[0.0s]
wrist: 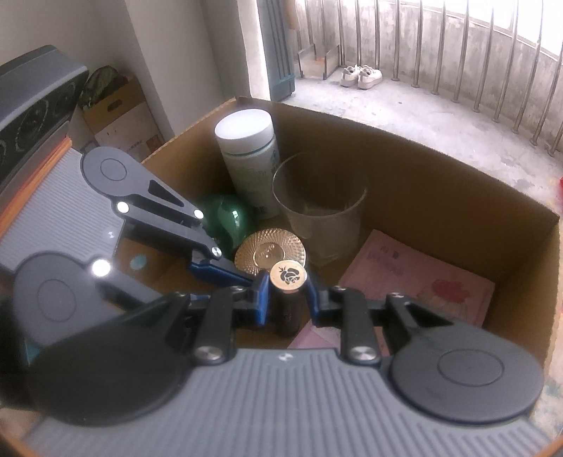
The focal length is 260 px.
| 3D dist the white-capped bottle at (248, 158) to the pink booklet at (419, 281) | 19.2 cm |
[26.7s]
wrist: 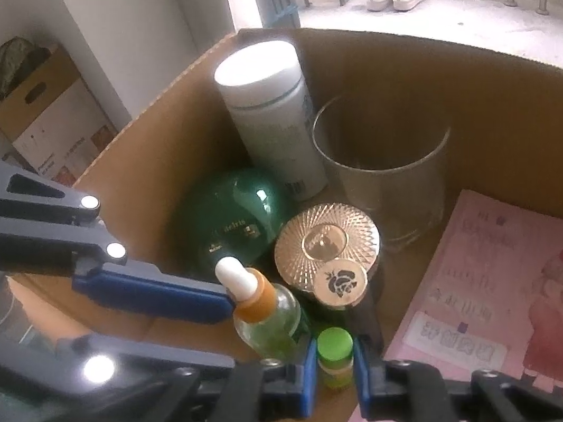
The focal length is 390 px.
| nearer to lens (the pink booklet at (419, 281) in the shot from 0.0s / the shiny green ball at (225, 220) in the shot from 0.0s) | the pink booklet |
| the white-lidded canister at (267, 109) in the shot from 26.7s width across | 5.0 cm |
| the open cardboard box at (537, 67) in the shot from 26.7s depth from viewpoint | 15.9 cm |
